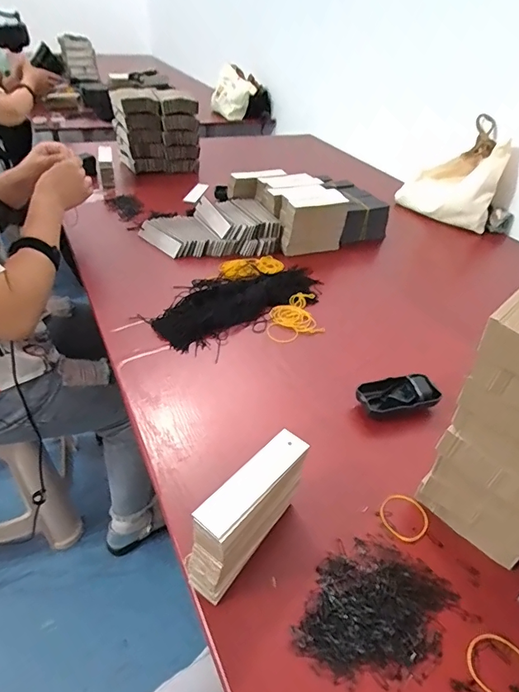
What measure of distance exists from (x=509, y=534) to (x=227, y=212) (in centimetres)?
73.9

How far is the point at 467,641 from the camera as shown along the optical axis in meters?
0.379

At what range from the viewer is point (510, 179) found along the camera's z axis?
3.353 feet

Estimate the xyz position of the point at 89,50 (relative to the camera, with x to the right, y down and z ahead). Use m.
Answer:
(-0.862, -1.495, 2.228)

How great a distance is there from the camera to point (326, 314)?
0.754 metres

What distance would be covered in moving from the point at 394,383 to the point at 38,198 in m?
0.613

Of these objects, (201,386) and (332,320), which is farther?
(332,320)

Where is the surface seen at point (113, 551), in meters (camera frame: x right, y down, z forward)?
(-0.383, 0.540, 1.153)

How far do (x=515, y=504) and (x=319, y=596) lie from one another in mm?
189

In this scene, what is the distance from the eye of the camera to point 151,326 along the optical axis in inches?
26.80

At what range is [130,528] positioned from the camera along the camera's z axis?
1.126m

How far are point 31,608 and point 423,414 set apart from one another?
1052 mm

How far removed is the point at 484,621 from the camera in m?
0.396

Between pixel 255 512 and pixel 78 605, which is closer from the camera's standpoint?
pixel 255 512

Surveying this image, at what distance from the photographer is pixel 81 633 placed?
101.3 centimetres

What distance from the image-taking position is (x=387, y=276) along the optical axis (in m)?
0.984

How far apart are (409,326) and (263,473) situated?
536mm

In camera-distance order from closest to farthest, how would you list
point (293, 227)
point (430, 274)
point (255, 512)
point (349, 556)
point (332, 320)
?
point (255, 512) → point (349, 556) → point (332, 320) → point (293, 227) → point (430, 274)

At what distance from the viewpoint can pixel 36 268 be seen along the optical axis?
0.714 m

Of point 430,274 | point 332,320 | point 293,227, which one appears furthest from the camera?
point 430,274

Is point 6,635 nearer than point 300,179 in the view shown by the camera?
No

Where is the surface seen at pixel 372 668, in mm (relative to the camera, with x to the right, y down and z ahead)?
(91, 261, 357)

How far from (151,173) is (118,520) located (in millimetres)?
904
